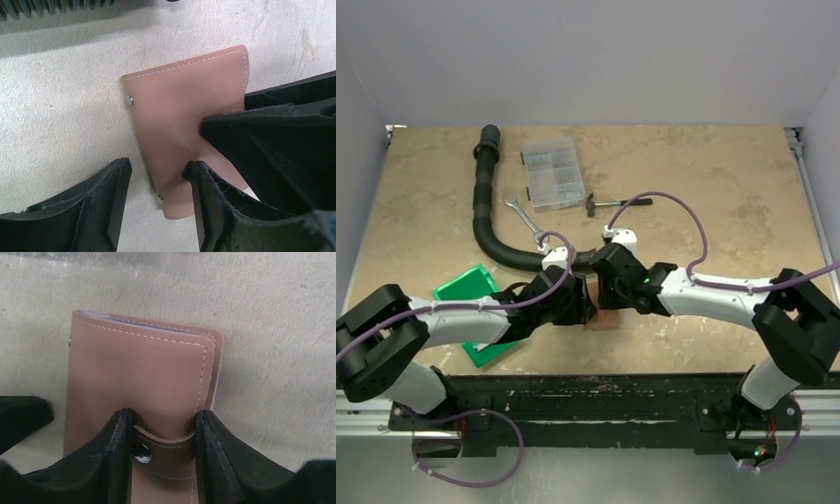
**What's the approach-axis offset to the card holder at 146,370 from the fingertips, in inches? Just the number.**
0.5

**For alignment with the card holder at 146,370, what lateral step should the arm take, in inches?**
0.3 to the left

